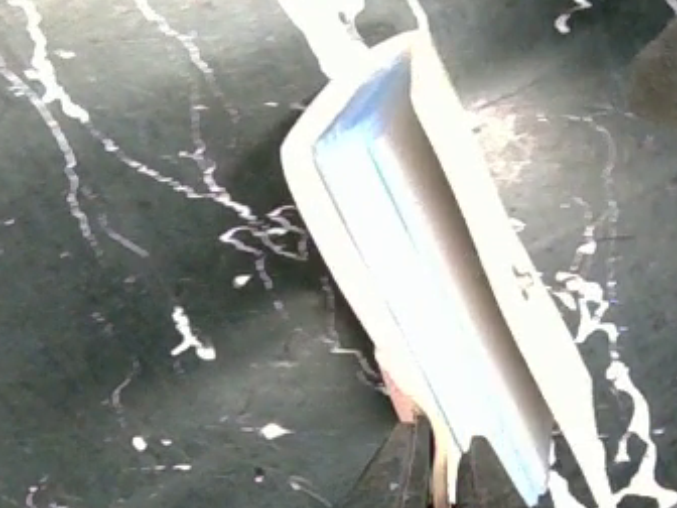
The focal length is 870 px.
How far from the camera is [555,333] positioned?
24.6 centimetres

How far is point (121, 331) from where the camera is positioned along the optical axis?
0.225 meters

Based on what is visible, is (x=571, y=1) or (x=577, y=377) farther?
(x=577, y=377)

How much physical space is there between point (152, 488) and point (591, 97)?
159 mm

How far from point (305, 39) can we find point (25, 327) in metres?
0.097

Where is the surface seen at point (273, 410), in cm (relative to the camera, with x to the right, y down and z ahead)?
(-1.7, 4.2, 23.7)

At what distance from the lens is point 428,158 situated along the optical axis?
220mm

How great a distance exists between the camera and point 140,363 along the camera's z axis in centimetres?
22.8

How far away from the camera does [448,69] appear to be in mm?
227

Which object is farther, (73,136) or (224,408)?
(224,408)

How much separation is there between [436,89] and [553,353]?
0.263 feet

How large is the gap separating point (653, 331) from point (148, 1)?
0.166 metres

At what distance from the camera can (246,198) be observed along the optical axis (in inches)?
8.83

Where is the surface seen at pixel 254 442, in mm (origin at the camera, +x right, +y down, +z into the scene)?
(-22, 51, 238)

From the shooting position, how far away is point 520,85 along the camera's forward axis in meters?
0.231

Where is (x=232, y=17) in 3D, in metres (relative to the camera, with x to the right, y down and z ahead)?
(-0.023, -0.055, 0.215)

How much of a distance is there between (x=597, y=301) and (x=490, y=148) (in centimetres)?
5.7

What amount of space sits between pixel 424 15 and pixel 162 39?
0.207ft

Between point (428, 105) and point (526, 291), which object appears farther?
point (526, 291)

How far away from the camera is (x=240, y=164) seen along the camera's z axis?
22.2 centimetres

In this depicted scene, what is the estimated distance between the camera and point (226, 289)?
22.8cm
